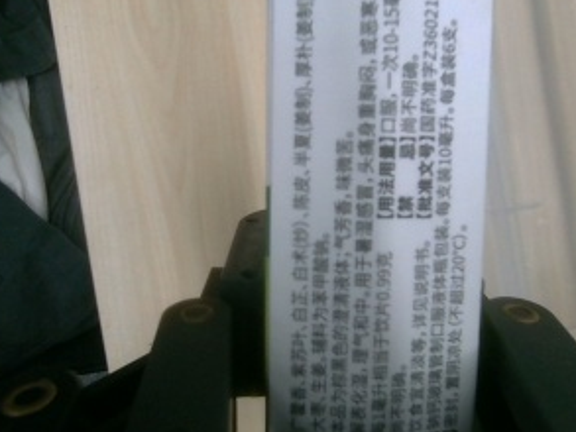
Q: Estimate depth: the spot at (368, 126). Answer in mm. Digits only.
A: 60
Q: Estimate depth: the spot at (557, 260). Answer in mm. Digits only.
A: 281
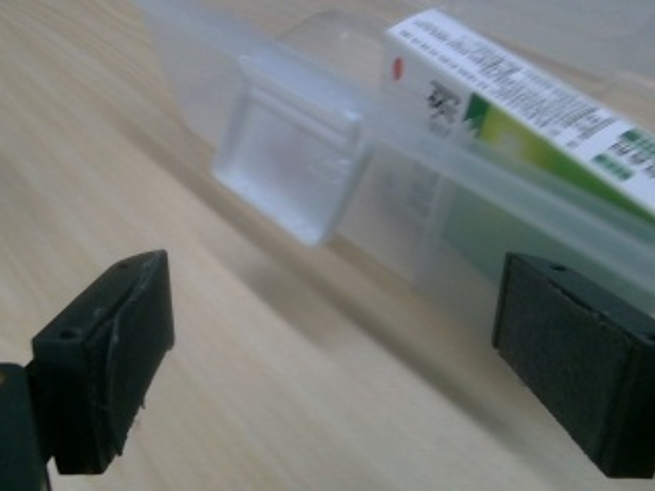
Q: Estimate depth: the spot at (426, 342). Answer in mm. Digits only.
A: 217
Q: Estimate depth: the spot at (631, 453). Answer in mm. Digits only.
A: 73
